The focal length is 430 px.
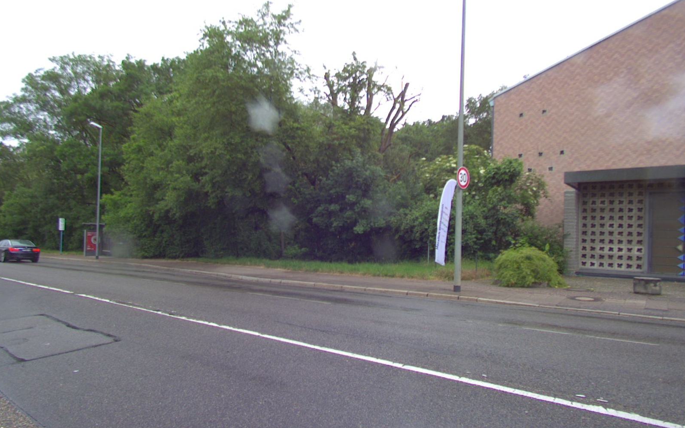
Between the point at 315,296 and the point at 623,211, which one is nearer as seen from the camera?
the point at 315,296

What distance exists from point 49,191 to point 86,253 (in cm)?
1615

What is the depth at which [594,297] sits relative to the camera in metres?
11.0

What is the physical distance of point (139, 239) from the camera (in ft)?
106

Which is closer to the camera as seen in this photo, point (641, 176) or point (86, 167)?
point (641, 176)

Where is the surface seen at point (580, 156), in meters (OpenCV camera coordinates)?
(11.44, -2.66, 21.36)

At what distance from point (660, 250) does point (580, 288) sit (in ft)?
20.3

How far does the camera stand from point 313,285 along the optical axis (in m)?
14.4

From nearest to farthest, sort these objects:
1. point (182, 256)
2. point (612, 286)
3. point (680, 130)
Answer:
point (612, 286) < point (680, 130) < point (182, 256)

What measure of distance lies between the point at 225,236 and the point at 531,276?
1883 centimetres

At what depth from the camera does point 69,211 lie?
47898 millimetres

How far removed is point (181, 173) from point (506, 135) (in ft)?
61.7

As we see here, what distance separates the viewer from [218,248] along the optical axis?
26926mm

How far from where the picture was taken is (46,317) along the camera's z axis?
24.7ft

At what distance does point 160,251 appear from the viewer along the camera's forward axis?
30866 millimetres

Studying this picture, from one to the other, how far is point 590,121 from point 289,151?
49.0 feet

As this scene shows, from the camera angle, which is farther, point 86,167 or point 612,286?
point 86,167

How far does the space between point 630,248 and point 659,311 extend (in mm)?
8787

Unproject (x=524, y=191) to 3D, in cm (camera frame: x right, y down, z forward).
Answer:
(823, -98, 1994)

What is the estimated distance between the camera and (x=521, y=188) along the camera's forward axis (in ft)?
67.4

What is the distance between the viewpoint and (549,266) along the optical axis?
1321 centimetres

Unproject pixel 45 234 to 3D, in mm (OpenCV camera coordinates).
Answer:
(-32918, 2159, 45651)

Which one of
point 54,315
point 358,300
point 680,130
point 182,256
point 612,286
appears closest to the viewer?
point 54,315
